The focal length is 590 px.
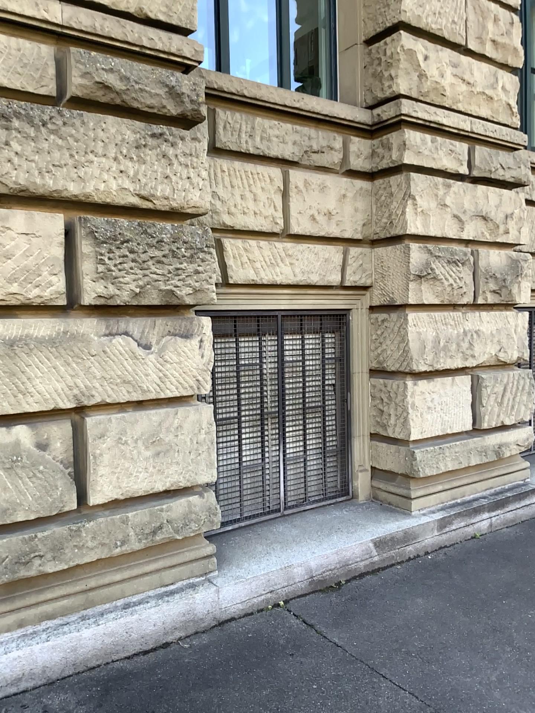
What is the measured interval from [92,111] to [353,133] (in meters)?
2.16

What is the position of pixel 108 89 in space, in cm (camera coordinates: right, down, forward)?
(-80, -131, 299)

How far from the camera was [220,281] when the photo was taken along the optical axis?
12.3 ft

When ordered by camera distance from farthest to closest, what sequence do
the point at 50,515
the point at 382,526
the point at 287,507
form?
the point at 287,507 > the point at 382,526 > the point at 50,515

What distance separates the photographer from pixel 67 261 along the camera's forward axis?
9.30 feet

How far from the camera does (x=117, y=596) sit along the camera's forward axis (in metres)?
3.10

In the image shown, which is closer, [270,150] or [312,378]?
[270,150]

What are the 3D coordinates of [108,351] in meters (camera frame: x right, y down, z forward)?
(-0.80, 0.01, 2.99)

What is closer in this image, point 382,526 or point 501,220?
point 382,526

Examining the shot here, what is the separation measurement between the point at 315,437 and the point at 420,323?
1.21 metres

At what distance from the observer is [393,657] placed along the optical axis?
9.63 feet

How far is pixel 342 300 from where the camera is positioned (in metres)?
4.47

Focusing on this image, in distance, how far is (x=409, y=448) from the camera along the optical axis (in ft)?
14.6

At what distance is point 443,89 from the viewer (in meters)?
4.55

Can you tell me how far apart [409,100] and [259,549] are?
337 centimetres

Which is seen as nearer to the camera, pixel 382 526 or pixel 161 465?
pixel 161 465

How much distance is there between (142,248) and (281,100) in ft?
5.67

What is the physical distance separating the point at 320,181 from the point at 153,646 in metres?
3.18

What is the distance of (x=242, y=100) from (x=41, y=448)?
8.33 ft

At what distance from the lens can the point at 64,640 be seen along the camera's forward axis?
2.81m

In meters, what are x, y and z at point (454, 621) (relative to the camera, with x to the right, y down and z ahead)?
(1.04, 1.51, 3.27)

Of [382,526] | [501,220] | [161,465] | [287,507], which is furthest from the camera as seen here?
[501,220]

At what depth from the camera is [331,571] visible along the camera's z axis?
3.73 m
